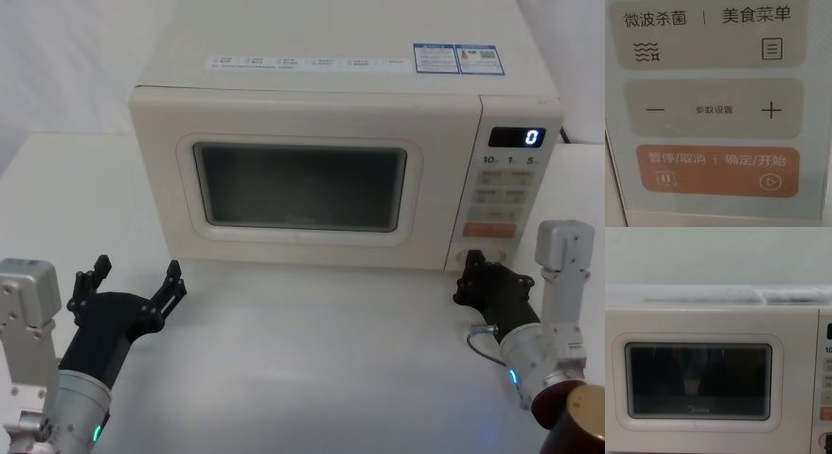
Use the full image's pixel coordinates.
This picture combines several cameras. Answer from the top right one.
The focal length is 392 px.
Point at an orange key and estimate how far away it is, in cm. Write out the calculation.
Pixel: (718, 169)
Endpoints: (639, 169), (799, 172)
Span in the image = sqrt((799 - 639)^2 + (172 - 169)^2) = 160 px
Actual span ≈ 5.9 cm
Depth = focal length * actual span / span in the image = 392 * 5.9 / 160 = 14.5 cm
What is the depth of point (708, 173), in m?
0.15
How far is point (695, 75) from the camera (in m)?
0.13
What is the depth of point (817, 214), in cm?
14.8
